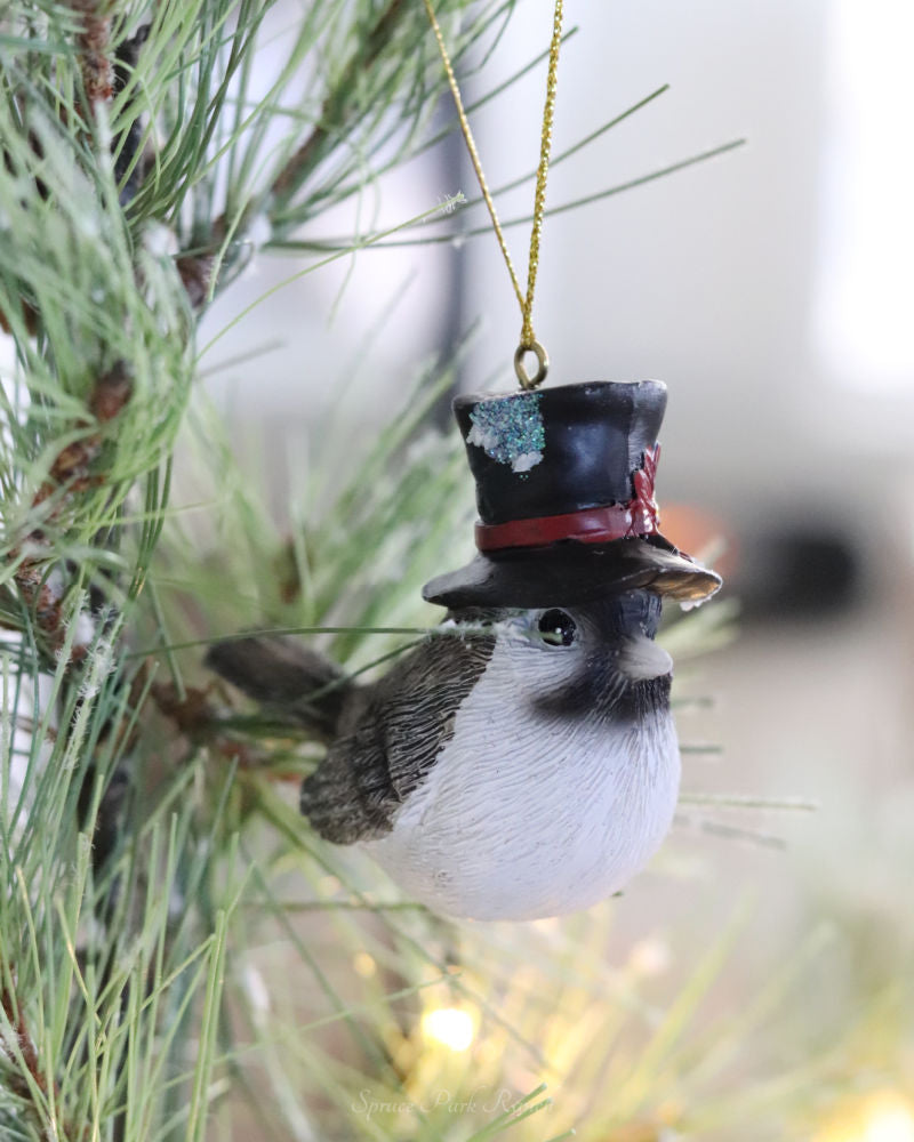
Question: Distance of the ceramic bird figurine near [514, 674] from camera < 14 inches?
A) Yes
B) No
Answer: A

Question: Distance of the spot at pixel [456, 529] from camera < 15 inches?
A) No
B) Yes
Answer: B

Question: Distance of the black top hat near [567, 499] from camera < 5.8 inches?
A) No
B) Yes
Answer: A

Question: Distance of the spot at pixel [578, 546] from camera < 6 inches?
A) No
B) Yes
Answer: A

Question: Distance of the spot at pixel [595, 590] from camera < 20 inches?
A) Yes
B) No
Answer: A

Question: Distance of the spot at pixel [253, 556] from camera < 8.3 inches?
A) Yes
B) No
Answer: B

